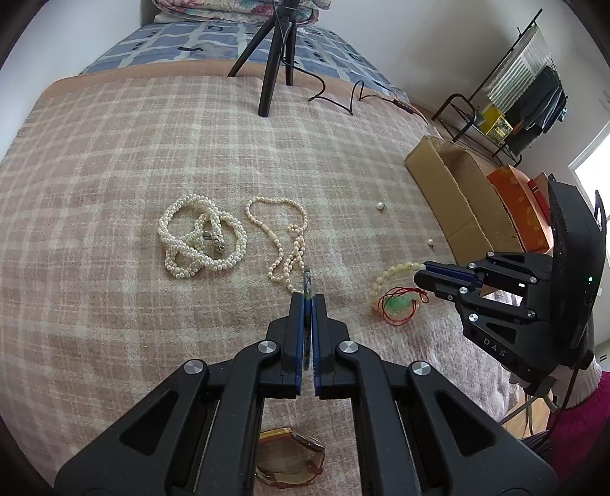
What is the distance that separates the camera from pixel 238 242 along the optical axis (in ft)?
0.64

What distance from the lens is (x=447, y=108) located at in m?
1.69

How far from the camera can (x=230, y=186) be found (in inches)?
8.82

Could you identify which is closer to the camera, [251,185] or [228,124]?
[251,185]

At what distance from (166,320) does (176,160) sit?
0.16 meters

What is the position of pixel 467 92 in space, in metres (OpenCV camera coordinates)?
(1.589, -1.456, 1.560)

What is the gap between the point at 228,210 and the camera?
21.3 centimetres

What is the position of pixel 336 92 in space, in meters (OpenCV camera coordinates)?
(0.063, -0.311, 0.421)

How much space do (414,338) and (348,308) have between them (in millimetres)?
87

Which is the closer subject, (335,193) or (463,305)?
(463,305)

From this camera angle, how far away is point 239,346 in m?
0.16

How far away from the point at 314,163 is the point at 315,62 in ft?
1.67

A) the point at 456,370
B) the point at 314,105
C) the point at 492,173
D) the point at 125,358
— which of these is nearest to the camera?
the point at 125,358

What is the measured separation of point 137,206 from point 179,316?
112 mm

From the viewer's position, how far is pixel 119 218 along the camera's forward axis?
6.50 inches

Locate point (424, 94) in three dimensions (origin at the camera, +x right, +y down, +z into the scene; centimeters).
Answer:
(107.3, -132.7, 162.7)

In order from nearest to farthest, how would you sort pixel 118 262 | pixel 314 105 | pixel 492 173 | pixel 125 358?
1. pixel 125 358
2. pixel 118 262
3. pixel 314 105
4. pixel 492 173

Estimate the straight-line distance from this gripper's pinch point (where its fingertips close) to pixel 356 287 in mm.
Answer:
100

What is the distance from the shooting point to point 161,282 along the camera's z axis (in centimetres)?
15.9

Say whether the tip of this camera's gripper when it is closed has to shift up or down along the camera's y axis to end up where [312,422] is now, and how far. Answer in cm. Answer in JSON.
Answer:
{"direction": "down", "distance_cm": 11.2}

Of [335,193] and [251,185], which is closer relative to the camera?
[251,185]

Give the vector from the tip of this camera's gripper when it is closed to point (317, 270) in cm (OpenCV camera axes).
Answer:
(1.0, -0.8, 8.1)

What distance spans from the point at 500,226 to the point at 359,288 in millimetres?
355

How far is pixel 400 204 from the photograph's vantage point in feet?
0.99

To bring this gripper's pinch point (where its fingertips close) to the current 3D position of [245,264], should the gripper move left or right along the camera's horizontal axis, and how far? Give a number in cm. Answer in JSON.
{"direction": "left", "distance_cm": 5.1}

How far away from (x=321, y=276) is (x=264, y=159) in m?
0.15

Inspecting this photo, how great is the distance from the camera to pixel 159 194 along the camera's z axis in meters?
0.19
